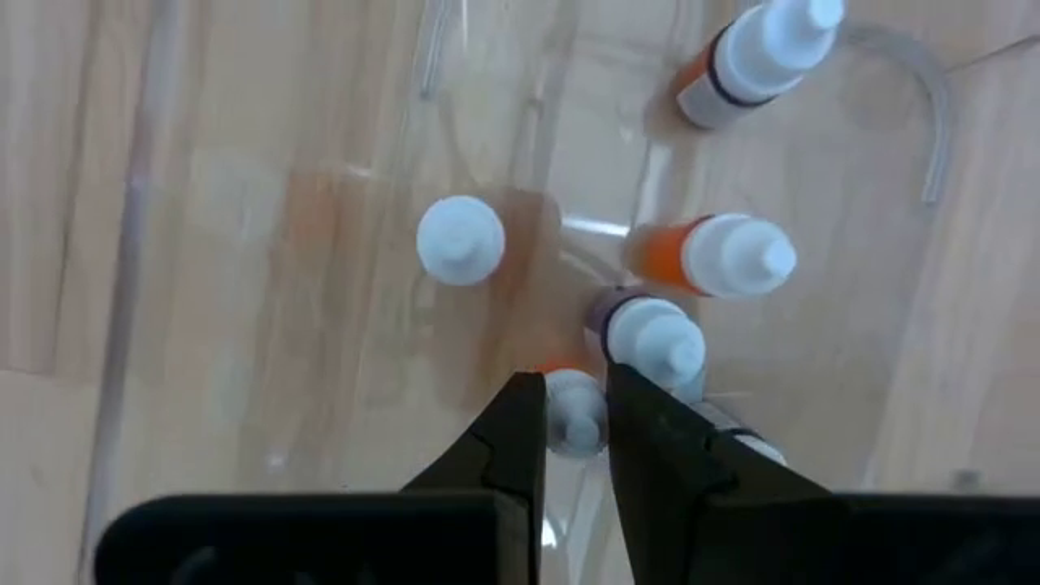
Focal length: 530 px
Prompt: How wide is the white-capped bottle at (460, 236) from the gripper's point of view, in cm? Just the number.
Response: 1.6

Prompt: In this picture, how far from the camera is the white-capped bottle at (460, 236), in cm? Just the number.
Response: 9.2

